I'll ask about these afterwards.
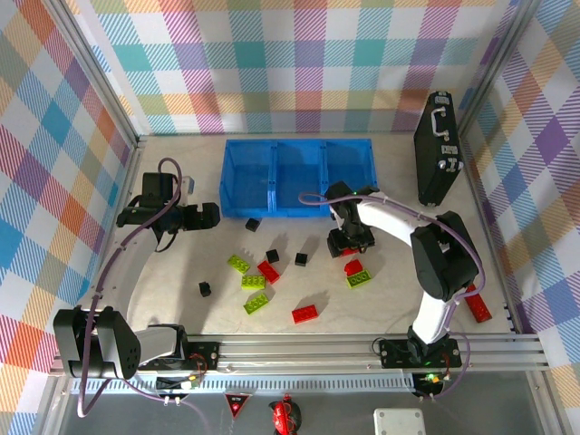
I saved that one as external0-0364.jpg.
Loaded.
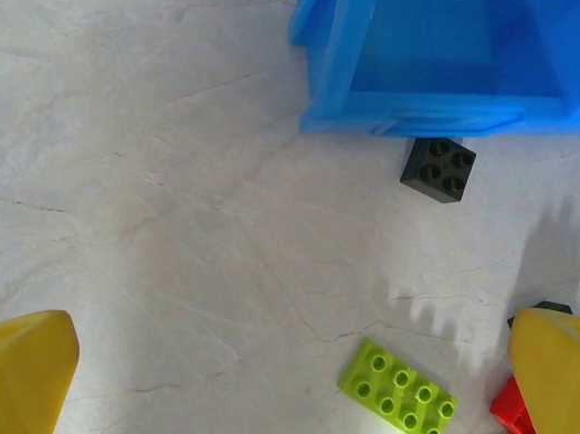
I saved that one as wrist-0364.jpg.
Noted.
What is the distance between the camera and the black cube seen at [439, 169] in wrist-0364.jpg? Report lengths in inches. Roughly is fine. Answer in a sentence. The black cube seen at [439, 169] in wrist-0364.jpg is at a depth of 10 inches.
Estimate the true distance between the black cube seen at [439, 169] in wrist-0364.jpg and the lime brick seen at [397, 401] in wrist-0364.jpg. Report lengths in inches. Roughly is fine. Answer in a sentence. The Euclidean distance from the black cube seen at [439, 169] in wrist-0364.jpg to the lime brick seen at [397, 401] in wrist-0364.jpg measures 5 inches.
